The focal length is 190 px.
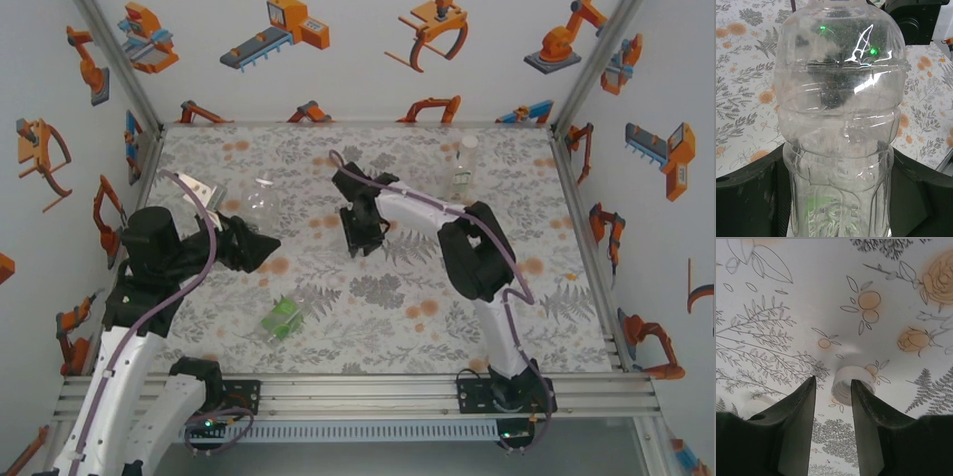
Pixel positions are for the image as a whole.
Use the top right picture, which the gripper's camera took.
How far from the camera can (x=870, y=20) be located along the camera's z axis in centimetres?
8.4

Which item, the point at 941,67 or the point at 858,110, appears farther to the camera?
the point at 941,67

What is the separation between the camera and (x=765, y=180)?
0.277 ft

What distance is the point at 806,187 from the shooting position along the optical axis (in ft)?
0.30

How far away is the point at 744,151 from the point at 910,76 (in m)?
0.52

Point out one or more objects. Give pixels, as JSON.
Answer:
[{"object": "clear bottle", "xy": [838, 98]}]

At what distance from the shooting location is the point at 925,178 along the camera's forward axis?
0.07m

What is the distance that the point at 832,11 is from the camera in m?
0.09

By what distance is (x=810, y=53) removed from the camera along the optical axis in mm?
83

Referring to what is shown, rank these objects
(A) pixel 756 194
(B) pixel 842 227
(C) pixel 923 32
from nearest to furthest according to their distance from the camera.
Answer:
1. (A) pixel 756 194
2. (B) pixel 842 227
3. (C) pixel 923 32

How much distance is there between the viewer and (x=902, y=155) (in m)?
0.10

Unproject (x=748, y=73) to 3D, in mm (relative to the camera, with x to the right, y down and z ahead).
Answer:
(-195, -101, 438)

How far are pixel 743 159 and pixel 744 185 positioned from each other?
1.089ft

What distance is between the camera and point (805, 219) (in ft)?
0.33

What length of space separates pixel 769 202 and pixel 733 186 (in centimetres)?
3.3

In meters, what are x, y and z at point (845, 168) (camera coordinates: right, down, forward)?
(0.005, 0.023, 0.089)

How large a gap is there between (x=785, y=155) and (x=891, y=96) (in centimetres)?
6.6

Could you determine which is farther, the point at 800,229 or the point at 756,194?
the point at 800,229
